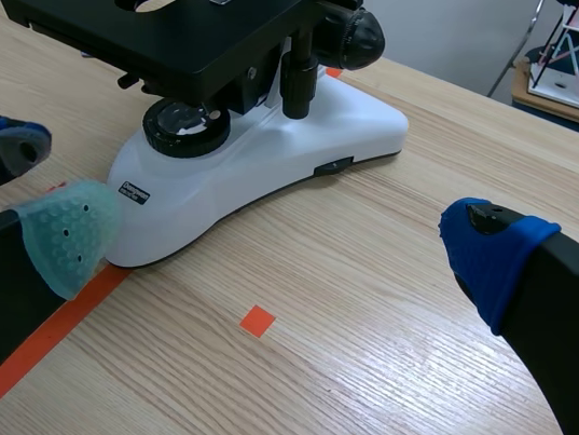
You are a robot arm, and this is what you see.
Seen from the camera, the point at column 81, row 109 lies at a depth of 45 centimetres.
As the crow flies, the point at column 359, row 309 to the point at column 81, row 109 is 35 centimetres.
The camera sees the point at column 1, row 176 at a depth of 26 centimetres.
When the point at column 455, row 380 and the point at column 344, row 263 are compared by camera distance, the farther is the point at column 344, row 263.
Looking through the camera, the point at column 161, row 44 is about 21 centimetres away.
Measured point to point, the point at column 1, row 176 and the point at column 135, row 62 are 12 centimetres apart.
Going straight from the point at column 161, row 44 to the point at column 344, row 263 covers 22 centimetres.
